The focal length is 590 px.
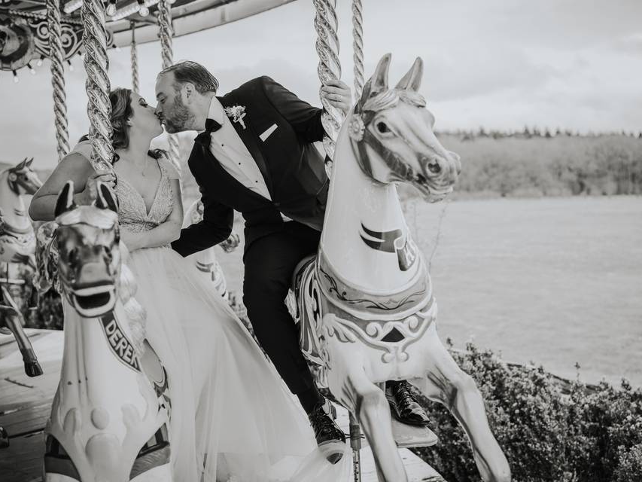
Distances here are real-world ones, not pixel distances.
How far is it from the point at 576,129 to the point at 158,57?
6948mm

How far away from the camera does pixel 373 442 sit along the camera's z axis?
1.62m

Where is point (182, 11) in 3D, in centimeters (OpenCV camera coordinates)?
(-102, -170, 443)

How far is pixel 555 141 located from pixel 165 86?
679cm

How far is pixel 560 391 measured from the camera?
3.86 meters

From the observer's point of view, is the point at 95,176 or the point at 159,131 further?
the point at 159,131

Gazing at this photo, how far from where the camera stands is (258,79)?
2.13 m

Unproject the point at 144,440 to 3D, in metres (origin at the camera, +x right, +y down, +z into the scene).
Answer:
(-0.45, 0.51, 1.54)

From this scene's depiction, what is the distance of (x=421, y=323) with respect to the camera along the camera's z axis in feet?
5.62

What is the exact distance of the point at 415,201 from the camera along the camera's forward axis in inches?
280

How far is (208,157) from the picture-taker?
216 cm

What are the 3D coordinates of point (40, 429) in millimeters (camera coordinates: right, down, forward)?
(-1494, 1004, 3204)

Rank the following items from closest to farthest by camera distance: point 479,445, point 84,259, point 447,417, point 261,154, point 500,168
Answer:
point 84,259 < point 479,445 < point 261,154 < point 447,417 < point 500,168

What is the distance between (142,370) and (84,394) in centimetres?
17

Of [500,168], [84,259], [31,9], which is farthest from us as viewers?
[500,168]

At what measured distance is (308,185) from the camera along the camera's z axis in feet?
6.89

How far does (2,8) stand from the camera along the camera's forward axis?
453 cm

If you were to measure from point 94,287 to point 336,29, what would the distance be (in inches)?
45.3

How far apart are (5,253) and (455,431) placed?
4.18 m

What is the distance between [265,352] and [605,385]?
2.41 m

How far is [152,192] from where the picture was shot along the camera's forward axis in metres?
2.12

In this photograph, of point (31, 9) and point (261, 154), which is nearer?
point (261, 154)

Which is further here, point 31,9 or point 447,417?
point 31,9
